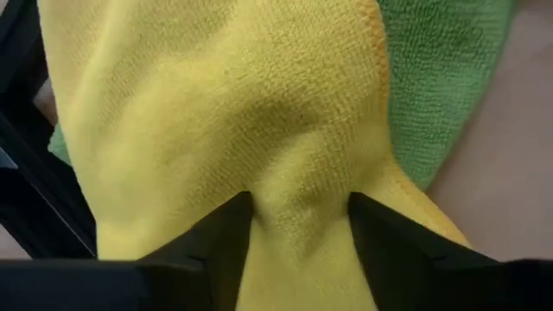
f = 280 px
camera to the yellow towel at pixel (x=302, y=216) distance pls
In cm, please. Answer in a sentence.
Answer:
From where the picture was taken, the yellow towel at pixel (x=302, y=216) is about 10.4 centimetres away.
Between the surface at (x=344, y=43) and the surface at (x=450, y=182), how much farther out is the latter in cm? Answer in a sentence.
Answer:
How much farther the surface at (x=450, y=182) is than the surface at (x=344, y=43) from the camera: 4.0 centimetres.
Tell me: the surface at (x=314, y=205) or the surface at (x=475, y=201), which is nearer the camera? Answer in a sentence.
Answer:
Comparing the surface at (x=314, y=205) and the surface at (x=475, y=201), the smaller distance from the camera belongs to the surface at (x=314, y=205).
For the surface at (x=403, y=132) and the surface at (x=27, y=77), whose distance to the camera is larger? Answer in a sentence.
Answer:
In terms of distance to the camera, between the surface at (x=403, y=132) and the surface at (x=27, y=77) the larger belongs to the surface at (x=27, y=77).
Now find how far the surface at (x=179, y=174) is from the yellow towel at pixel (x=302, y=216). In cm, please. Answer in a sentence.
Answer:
The distance of the yellow towel at pixel (x=302, y=216) from the surface at (x=179, y=174) is about 5.0 centimetres.
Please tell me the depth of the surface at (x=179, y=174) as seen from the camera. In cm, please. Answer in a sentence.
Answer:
From where the picture was taken, the surface at (x=179, y=174) is about 10.9 centimetres away.
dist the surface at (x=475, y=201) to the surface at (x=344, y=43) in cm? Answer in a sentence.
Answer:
The distance of the surface at (x=475, y=201) from the surface at (x=344, y=43) is about 9.7 centimetres.
